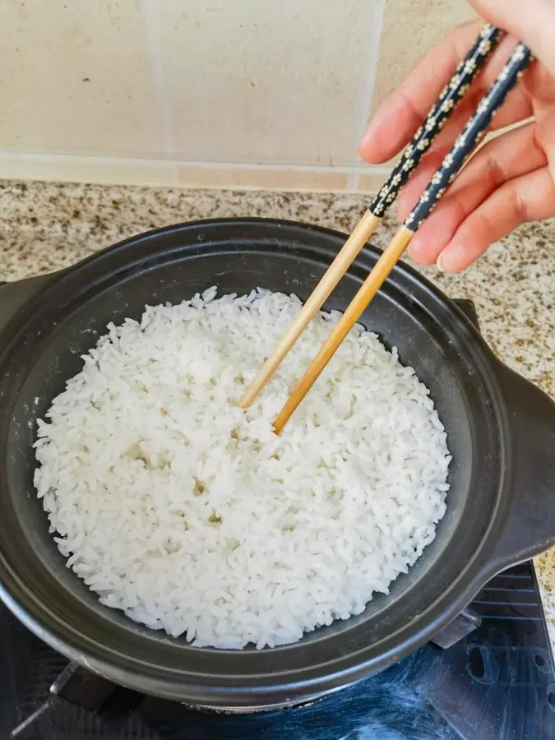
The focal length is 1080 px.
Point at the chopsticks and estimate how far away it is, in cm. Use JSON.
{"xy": [412, 221], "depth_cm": 45.2}
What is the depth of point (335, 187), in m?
0.66
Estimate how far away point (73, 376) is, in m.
0.55
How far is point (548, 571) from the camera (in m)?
0.55
